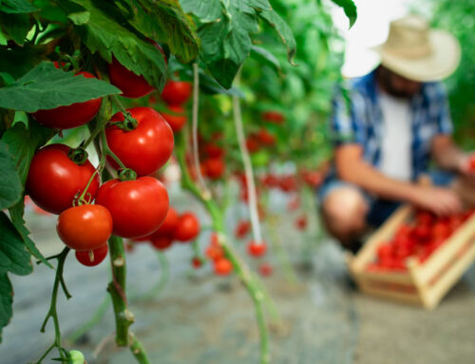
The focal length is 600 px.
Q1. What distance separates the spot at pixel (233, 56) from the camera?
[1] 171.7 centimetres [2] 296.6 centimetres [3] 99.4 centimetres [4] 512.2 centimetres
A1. 3

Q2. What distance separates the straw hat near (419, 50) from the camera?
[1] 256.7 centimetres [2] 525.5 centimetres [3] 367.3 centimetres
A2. 1

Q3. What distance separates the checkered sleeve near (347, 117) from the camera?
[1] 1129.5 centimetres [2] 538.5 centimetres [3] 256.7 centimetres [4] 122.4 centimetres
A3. 3

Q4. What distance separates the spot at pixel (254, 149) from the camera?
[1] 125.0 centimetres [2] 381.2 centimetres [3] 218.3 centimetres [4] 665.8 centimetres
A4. 3

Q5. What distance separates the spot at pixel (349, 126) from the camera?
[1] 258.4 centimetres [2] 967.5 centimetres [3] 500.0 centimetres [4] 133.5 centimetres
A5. 1

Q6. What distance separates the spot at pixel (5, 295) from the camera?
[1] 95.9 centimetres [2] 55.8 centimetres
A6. 1

